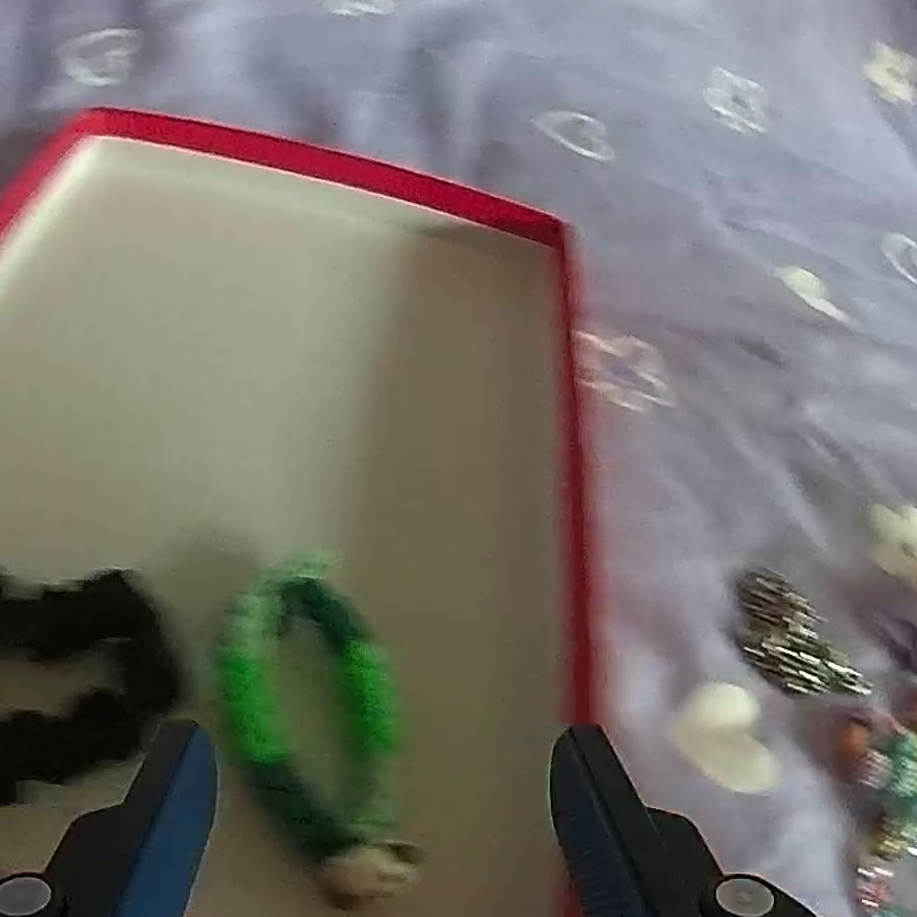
(1) Is the red-rimmed box at pixel 205,352 a place that the green scrunchie at pixel 350,837 reaches by moving closer to the camera or farther from the camera?
Solution: Farther.
(2) Seen from the wrist camera, is moving the green scrunchie at pixel 350,837 toward the red-rimmed box at pixel 205,352 a move to the right or to the left?
Solution: Left.
(3) Check this for me: is the green scrunchie at pixel 350,837 wider than 0.09 meters? Answer yes or no.
Solution: No.
(4) With respect to the image's vertical axis, is the green scrunchie at pixel 350,837 displaced down or up from the red-rimmed box at pixel 205,352?
Solution: Down.
